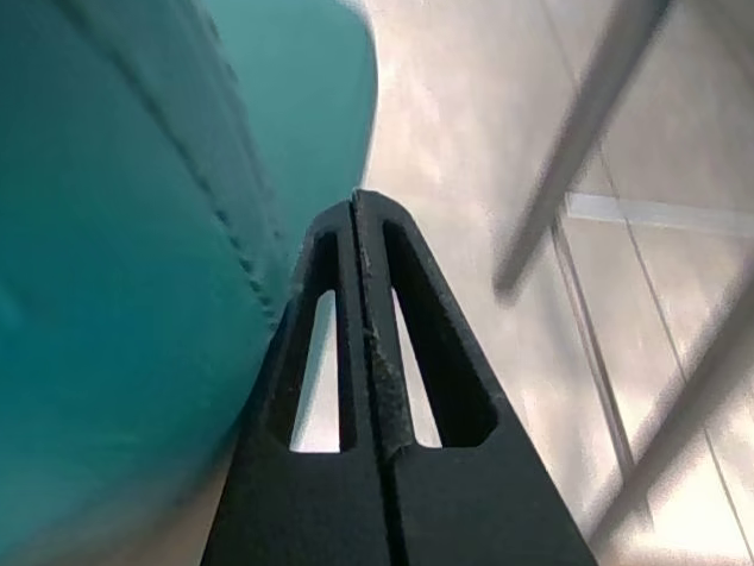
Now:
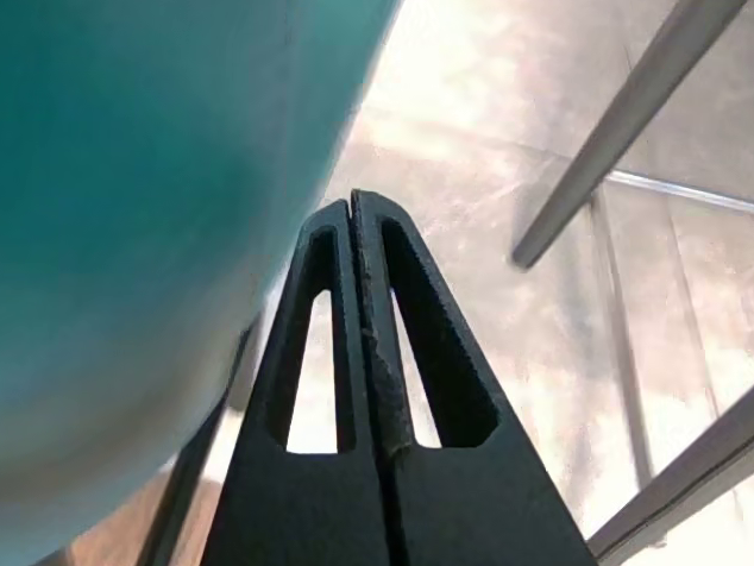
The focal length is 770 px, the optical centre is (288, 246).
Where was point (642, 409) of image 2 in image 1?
[620, 410]
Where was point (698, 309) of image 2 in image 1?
[668, 314]
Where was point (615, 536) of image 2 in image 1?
[607, 518]
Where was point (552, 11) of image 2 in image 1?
[506, 66]
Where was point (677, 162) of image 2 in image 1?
[636, 185]
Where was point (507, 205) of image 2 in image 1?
[484, 244]
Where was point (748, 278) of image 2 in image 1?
[711, 278]
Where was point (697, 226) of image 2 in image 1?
[658, 239]
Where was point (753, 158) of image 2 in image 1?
[704, 176]
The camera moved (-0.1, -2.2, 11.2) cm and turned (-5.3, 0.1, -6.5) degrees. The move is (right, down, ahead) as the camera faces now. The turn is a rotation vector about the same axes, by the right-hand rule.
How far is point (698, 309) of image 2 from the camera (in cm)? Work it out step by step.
In image 1: (668, 314)
Lens distortion: small
With the camera's turn undone = (668, 314) rotated by (5.3, -0.1, 6.5) degrees = (658, 285)
Parallax in x = 658 - 698 = -40 px
Pixels from centre = 658 - 288 = 370 px
Depth = (focal length · move right - pixels from centre · move ahead) / parallax = (770 · (-0.1) - 370 · 11.2) / (-40) = (-77 - 4144) / (-40) = -4221 / (-40) = 105.5 cm
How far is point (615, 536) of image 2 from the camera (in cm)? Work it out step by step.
In image 1: (607, 518)
Lens distortion: small
With the camera's turn undone = (607, 518) rotated by (5.3, -0.1, 6.5) degrees = (568, 473)
Parallax in y = 473 - 536 = -63 px
Pixels from centre = 473 - 246 = 227 px
Depth = (focal length · move down - pixels from centre · move ahead) / parallax = (770 · (-2.2) - 227 · 11.2) / (-63) = (-1694 - 2542.4) / (-63) = -4236.4 / (-63) = 67.2 cm
